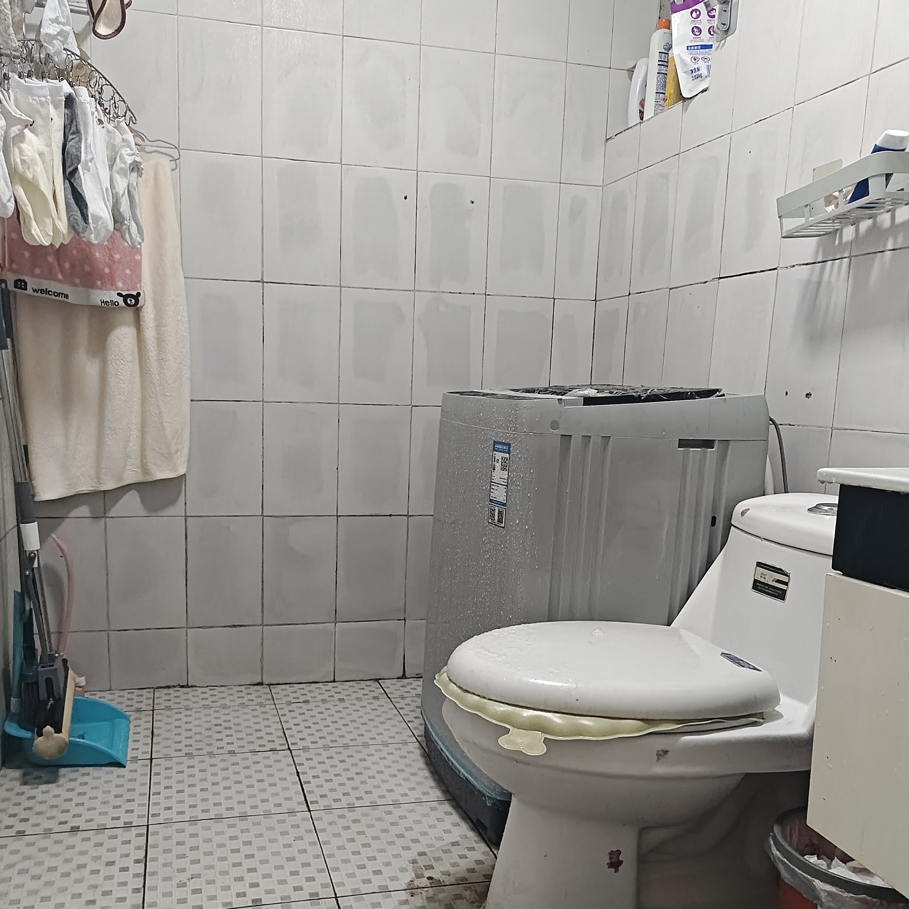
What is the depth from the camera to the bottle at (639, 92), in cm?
232.8
